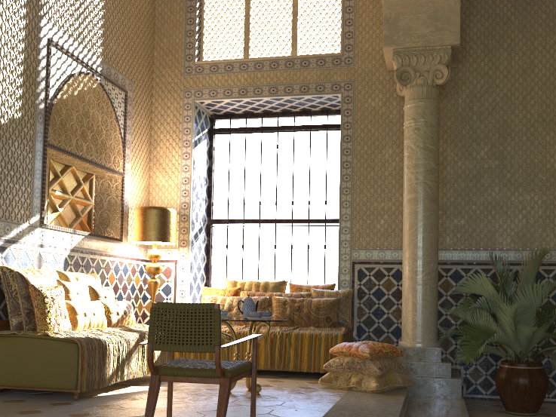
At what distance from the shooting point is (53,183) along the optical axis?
400 inches

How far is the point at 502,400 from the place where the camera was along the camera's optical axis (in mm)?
9639

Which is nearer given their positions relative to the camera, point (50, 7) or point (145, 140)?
point (50, 7)

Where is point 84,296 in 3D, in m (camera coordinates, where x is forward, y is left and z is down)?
(9.29, 2.70, 1.23)

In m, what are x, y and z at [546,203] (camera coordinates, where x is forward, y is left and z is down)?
(11.17, -4.50, -0.09)

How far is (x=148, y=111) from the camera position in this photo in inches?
508

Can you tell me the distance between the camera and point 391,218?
38.5ft

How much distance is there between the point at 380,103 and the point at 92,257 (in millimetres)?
5643

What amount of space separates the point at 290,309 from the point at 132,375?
311cm

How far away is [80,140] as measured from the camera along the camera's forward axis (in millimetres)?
10447

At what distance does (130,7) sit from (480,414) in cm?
908

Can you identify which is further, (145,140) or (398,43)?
(145,140)

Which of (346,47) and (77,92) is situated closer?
(77,92)

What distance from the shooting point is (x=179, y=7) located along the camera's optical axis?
13233 millimetres

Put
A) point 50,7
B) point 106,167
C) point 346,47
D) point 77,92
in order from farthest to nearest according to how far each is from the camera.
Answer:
1. point 346,47
2. point 106,167
3. point 77,92
4. point 50,7

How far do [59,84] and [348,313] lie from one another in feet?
19.0

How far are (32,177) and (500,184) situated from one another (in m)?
7.46

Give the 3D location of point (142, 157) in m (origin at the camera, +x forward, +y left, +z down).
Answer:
(12.63, 2.52, -0.93)

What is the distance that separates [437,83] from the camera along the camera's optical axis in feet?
36.0

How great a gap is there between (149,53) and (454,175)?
6.15 meters

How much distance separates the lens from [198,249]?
12986 mm

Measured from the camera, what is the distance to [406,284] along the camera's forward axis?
35.1 feet

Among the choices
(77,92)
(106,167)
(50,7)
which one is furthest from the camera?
(106,167)
